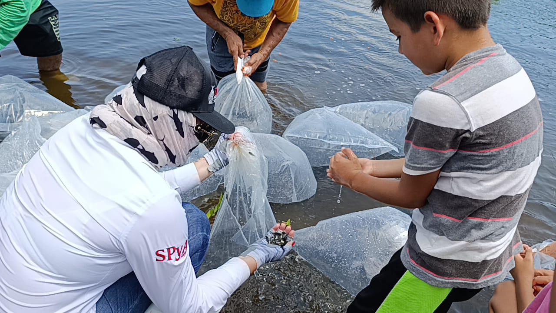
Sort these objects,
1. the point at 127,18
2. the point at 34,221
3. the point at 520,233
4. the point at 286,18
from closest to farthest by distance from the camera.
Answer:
1. the point at 34,221
2. the point at 520,233
3. the point at 286,18
4. the point at 127,18

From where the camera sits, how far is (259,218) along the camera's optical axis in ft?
7.01

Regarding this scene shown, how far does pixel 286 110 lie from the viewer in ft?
12.5

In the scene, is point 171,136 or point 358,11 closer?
point 171,136

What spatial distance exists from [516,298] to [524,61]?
4402mm

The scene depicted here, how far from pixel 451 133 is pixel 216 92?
0.83 metres

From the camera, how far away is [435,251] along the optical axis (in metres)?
1.25

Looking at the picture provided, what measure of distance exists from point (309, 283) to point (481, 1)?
148 centimetres

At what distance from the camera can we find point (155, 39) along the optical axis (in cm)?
522

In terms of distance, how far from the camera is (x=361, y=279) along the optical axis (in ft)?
6.46

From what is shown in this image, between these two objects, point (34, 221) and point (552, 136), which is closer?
point (34, 221)

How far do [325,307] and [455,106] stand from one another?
1.26 metres

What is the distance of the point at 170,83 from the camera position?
4.25 feet

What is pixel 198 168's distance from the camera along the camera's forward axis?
198cm

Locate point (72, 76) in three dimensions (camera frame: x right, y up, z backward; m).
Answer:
(-2.06, 0.80, -4.11)

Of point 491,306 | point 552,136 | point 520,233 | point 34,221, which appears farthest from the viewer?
point 552,136

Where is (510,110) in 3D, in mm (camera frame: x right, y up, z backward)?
(609, 120, -1068)

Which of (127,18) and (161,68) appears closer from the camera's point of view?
(161,68)

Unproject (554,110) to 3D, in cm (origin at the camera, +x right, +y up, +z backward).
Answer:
(268, 44, -396)

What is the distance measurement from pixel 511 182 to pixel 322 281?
3.81ft

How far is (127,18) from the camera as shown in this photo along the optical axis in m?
5.72

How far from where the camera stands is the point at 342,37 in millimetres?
5715

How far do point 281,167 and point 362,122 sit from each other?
961 mm
